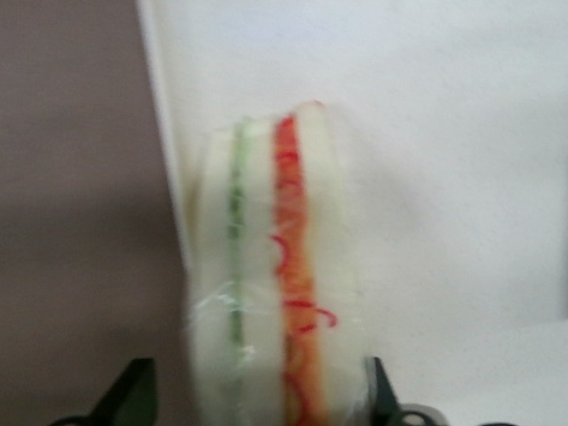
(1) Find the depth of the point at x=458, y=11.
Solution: 17.8 centimetres.
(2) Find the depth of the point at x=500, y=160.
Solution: 19.0 centimetres.
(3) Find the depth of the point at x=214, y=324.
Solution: 13.4 centimetres.
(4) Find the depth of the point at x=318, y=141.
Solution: 17.1 centimetres.
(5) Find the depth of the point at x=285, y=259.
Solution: 13.8 centimetres.
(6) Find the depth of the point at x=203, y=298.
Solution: 13.9 centimetres.
